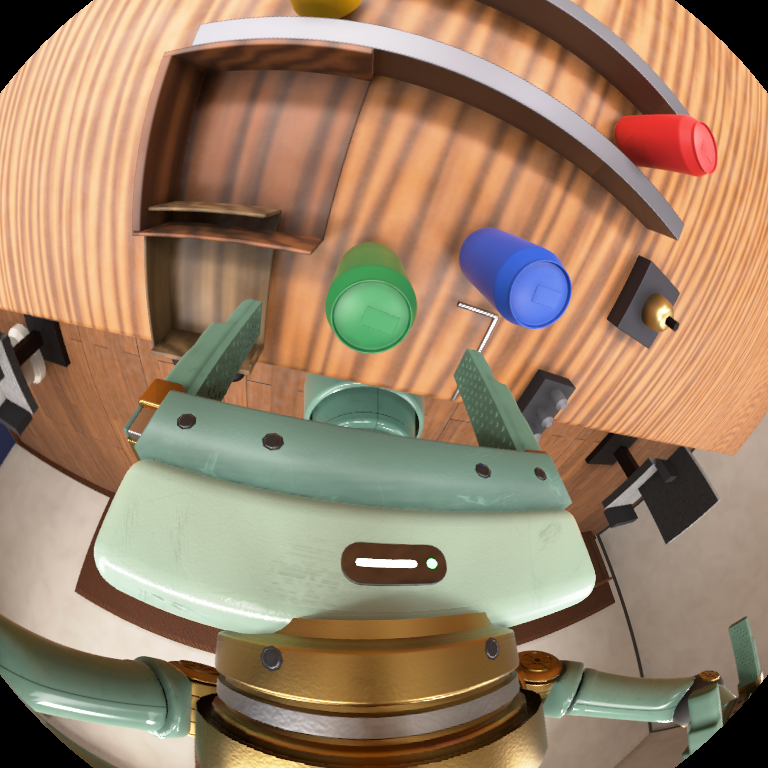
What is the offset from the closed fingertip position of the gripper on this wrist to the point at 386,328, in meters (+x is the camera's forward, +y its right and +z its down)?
(0.045, 0.012, -0.014)

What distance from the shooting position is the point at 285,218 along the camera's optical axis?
0.788ft

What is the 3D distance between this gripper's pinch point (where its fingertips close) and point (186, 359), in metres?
0.09

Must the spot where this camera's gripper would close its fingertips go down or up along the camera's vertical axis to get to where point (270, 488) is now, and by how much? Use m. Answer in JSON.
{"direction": "down", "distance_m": 0.043}

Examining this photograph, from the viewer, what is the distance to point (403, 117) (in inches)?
7.38

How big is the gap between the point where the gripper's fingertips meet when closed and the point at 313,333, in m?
0.19

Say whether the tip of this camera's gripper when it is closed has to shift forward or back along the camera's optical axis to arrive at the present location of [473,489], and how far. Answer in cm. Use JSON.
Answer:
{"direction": "back", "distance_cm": 8.8}

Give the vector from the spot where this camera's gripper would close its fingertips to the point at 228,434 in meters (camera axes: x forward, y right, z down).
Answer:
(-0.096, -0.023, 0.034)

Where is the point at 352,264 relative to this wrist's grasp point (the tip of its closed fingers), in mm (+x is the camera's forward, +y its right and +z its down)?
(42, -12, -61)

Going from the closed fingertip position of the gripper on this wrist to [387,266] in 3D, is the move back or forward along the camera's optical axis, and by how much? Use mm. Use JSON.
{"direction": "forward", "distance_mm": 35}

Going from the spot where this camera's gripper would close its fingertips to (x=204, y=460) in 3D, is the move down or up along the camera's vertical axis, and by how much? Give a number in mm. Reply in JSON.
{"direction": "down", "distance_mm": 38}

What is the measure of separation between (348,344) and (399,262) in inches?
3.45

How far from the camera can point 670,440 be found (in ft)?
1.85

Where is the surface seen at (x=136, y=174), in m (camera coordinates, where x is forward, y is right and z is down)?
(0.136, -0.212, -0.179)

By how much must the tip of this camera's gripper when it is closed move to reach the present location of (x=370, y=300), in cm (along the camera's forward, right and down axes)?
(3.3, 0.1, -3.1)

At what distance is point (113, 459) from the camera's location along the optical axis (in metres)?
1.69

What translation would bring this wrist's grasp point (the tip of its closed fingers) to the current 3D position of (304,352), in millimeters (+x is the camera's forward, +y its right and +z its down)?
(190, -86, -15)

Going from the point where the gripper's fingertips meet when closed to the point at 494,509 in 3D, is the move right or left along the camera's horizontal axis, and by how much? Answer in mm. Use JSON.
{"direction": "right", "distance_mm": 36}

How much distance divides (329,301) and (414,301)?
0.06 m

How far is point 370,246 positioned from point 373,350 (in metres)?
0.10
